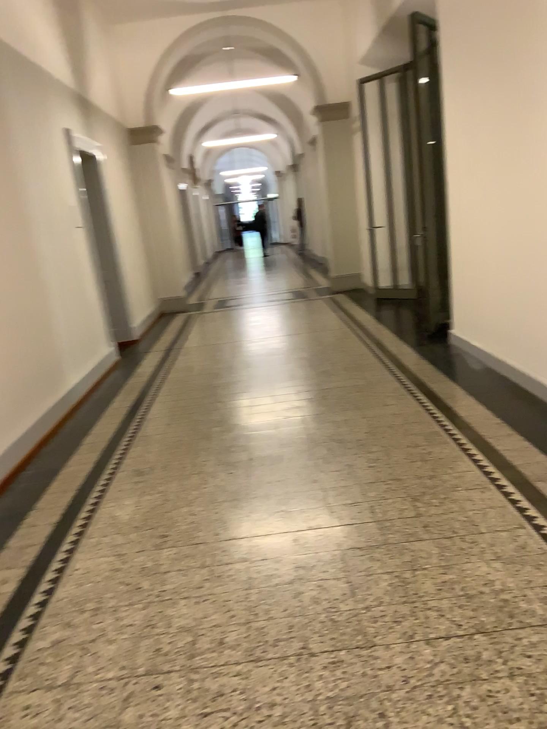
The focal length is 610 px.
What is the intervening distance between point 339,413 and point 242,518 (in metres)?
1.53

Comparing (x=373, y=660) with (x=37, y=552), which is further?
(x=37, y=552)

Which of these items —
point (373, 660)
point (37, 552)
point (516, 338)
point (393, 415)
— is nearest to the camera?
point (373, 660)

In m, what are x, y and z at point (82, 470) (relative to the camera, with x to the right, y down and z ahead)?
(-1.20, 0.67, 3.81)

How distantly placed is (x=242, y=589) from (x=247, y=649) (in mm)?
344

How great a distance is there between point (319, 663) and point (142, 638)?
26.3 inches

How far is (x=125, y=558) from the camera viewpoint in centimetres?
275

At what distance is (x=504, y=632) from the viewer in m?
2.03

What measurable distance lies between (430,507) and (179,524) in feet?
3.99

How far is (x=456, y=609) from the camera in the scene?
2.16 m

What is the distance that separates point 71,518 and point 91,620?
0.94 meters

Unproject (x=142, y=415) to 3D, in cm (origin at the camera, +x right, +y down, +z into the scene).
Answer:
(-103, 42, 473)

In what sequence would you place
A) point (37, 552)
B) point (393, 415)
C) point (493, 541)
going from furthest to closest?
point (393, 415)
point (37, 552)
point (493, 541)

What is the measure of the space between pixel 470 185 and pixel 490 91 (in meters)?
0.73

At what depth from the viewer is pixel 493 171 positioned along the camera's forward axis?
14.5ft

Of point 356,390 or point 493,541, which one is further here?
point 356,390

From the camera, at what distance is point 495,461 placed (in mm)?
3252

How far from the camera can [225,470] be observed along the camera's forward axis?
3.59 metres

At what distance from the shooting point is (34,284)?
4.65 metres

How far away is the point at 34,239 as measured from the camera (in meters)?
4.71

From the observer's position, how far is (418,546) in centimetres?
256

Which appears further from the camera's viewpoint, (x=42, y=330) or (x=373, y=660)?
(x=42, y=330)

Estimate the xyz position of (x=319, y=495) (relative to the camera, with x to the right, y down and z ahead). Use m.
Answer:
(0.23, 0.69, 3.13)
